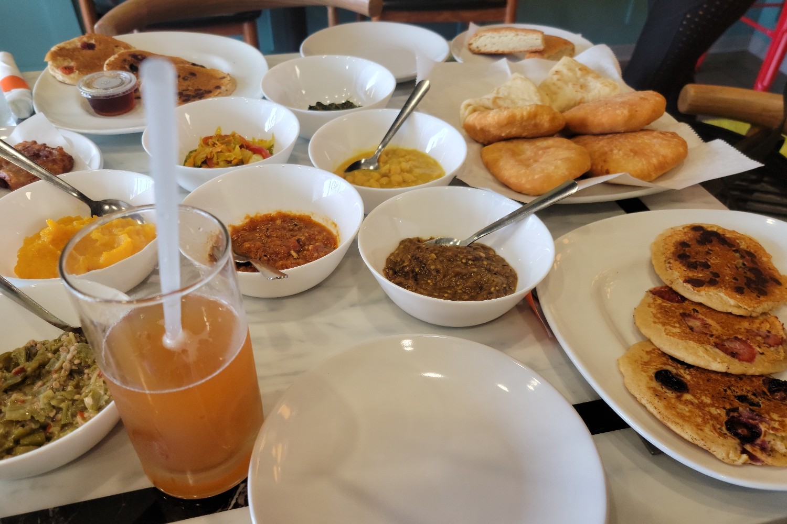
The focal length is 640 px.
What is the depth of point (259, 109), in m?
0.624
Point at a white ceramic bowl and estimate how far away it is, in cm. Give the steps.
Position in the image: (460, 226)
Endpoints: (358, 233), (553, 259)
Span in pixels = √((553 − 358)² + (259 − 233)²) = 197 px
Actual span ≈ 15.1 cm
Distance = focal length × actual span ÷ span in pixels = 640 × 15.1 ÷ 197 = 49.1 cm
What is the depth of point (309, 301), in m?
0.471
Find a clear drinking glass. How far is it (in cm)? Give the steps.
Position in the image: (187, 375)
Endpoints: (130, 210), (215, 493)
Span in pixels = √((215 − 130)² + (493 − 210)²) = 295 px
Actual span ≈ 14.9 cm
Distance = focal length × actual span ÷ span in pixels = 640 × 14.9 ÷ 295 = 32.3 cm
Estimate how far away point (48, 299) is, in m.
0.400
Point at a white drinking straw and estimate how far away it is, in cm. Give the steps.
Position in the image: (165, 183)
Endpoints: (156, 58), (172, 346)
Span in pixels = √((172 − 156)² + (346 − 58)²) = 288 px
Actual span ≈ 11.4 cm
Distance = focal length × actual span ÷ span in pixels = 640 × 11.4 ÷ 288 = 25.3 cm
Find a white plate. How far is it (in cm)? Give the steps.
Position in the image: (159, 42)
Endpoints: (36, 111), (258, 50)
Span in pixels = √((258 − 36)² + (111 − 50)²) = 230 px
Actual span ≈ 27.4 cm
Distance = focal length × actual span ÷ span in pixels = 640 × 27.4 ÷ 230 = 76.2 cm
